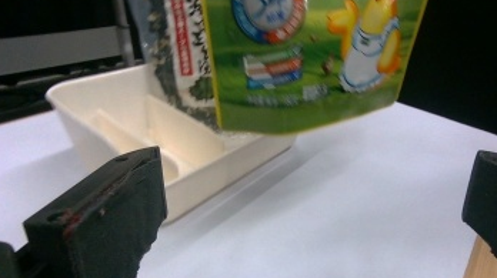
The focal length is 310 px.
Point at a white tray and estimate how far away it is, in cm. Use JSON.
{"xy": [226, 158], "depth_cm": 28.7}
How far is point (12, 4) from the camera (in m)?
1.42
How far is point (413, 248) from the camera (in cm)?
27.7
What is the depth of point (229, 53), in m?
0.19
